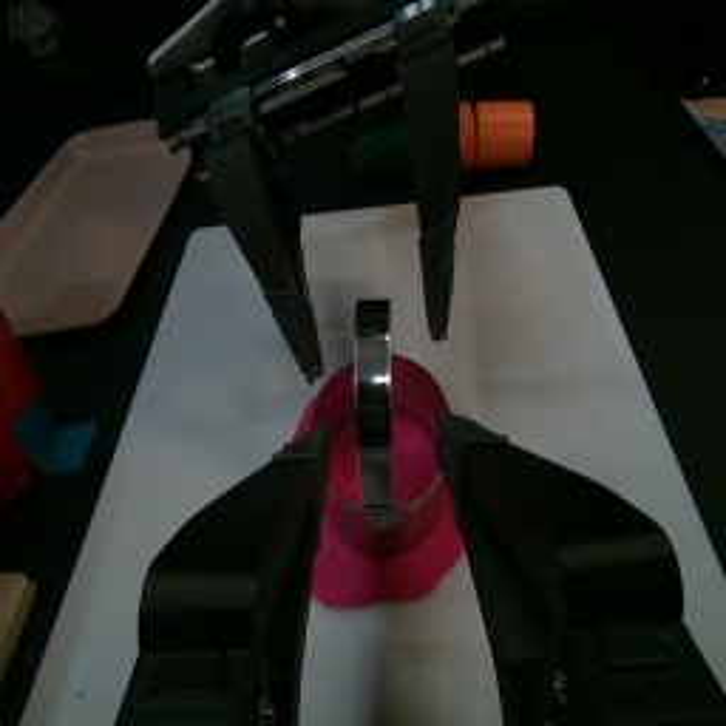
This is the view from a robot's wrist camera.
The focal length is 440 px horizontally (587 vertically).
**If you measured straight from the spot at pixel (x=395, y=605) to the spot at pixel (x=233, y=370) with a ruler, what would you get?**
The distance is about 13.4 cm.

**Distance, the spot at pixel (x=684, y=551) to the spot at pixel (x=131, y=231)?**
Approximately 36.6 cm.

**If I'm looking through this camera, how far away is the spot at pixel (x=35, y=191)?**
Around 35.9 cm.

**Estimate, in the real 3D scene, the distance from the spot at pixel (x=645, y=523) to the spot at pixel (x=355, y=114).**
Approximately 36.8 cm.

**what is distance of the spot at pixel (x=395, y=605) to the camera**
17.2 cm.

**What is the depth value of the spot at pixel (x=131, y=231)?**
The depth is 33.2 cm.

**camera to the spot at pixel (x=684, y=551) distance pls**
17.0 cm.

